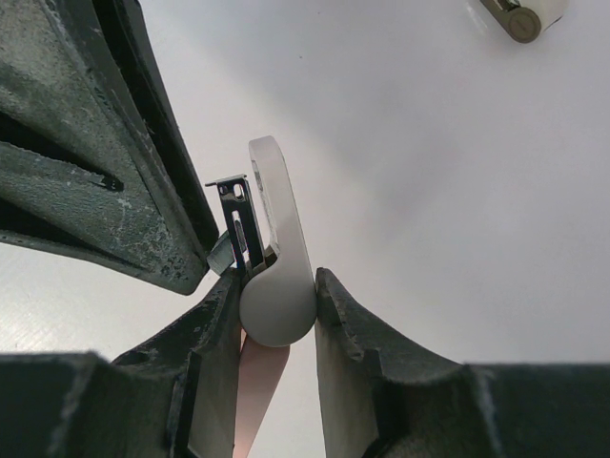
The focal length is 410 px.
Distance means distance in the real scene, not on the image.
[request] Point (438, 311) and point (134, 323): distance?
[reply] 20 cm
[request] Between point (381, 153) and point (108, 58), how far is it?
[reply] 22 cm
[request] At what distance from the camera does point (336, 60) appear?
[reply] 29 cm
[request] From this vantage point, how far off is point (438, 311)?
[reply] 28 cm
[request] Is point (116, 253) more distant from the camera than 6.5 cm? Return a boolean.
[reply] True
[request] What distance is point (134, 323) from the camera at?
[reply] 26 cm
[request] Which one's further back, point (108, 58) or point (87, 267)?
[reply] Point (87, 267)
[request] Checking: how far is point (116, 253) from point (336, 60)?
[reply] 23 cm
